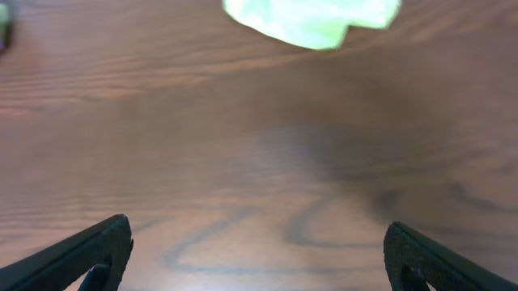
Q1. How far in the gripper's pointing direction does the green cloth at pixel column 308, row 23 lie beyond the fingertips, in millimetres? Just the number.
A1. 310

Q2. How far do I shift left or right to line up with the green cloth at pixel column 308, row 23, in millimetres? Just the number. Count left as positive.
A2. -67

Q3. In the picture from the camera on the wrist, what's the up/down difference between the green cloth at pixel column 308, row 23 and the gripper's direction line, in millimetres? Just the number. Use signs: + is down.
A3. -74

